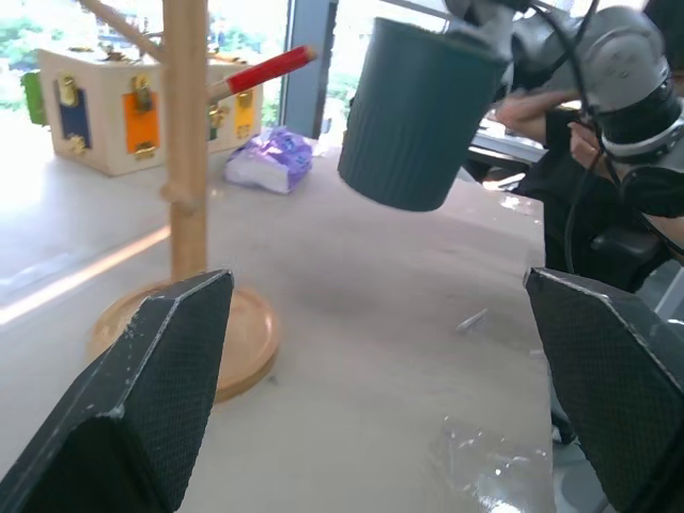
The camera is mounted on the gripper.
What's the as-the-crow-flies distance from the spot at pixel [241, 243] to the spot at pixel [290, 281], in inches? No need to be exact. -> 3 in
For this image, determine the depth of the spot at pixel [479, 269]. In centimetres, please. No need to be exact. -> 46 cm
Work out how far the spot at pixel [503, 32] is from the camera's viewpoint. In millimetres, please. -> 303 mm
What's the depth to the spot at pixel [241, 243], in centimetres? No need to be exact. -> 43 cm
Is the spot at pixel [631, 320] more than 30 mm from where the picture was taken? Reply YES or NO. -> YES
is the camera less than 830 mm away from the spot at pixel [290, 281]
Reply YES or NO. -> YES
